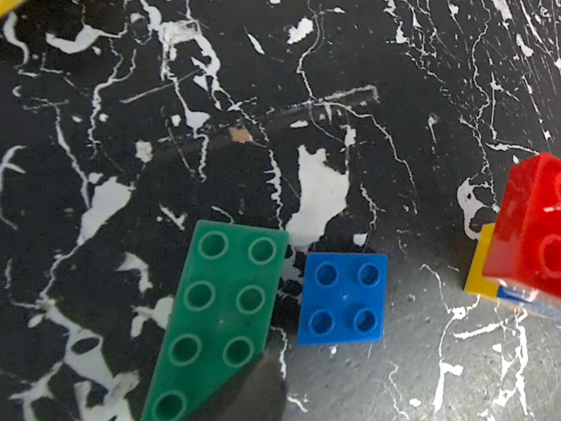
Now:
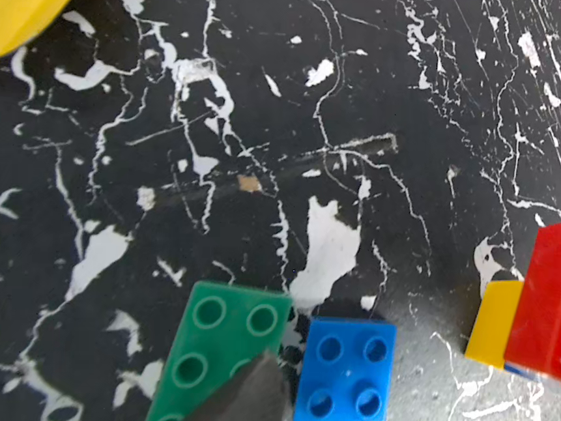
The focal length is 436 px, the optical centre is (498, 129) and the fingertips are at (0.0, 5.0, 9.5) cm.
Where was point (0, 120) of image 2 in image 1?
out of view
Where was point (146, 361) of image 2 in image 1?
[157, 297]
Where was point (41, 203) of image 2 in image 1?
[45, 158]
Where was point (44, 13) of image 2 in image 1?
out of view
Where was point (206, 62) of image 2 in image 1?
[190, 23]
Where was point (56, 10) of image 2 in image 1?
out of view
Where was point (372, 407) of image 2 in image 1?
[369, 324]
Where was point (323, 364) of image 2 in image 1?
[321, 288]
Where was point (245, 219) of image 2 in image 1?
[239, 167]
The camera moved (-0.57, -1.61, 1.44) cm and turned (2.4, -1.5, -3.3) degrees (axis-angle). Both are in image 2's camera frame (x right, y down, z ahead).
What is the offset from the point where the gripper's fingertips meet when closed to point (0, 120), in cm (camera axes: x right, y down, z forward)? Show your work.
In image 1: out of view, so can't triangulate
Estimated depth ≈ 14.8 cm
Right of the camera = (x - centre x) · depth / focal length = (0 - 498) · 14.8 / 436 = -16.9 cm
Down from the camera = (y - centre y) · depth / focal length = (120 - 129) · 14.8 / 436 = -0.3 cm
Offset = (right, down, depth) - fingertips = (-16.9, -0.3, 14.8) - (0.0, 5.0, 9.5) = (-16.9, -5.3, 5.3) cm
Between the fingers? no
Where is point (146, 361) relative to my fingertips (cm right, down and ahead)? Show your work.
In image 1: (157, 297)
Lens distortion: small
Corrected for the turn = (157, 297) rotated by (-2.4, 1.5, 3.3) degrees = (160, 295)
Shift in y = 295 - 361 = -66 px
Pixels from centre = 295 - 129 = 166 px
Depth = (focal length · move down - pixels from centre · move ahead) / shift = (436 · (-1.61) - 166 · 1.44) / (-66) = (-701.96 - 239.04) / (-66) = -941 / (-66) = 14.3 cm
Right of the camera ≈ -11.5 cm
Down from the camera ≈ 7.2 cm
Offset = (right, down, depth) - fingertips = (-11.5, 7.2, 14.3) - (0.0, 5.0, 9.5) = (-11.5, 2.2, 4.8) cm
Between the fingers? no
